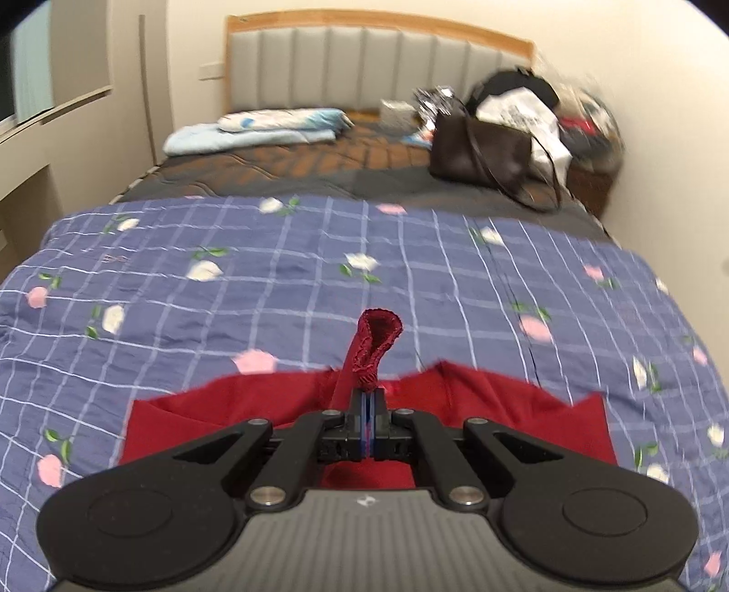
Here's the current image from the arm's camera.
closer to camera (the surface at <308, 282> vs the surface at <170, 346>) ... The surface at <170, 346>
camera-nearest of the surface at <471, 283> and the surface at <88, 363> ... The surface at <88, 363>
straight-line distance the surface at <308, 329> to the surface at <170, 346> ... 7 inches
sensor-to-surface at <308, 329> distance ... 16 inches
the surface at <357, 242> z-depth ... 22 inches
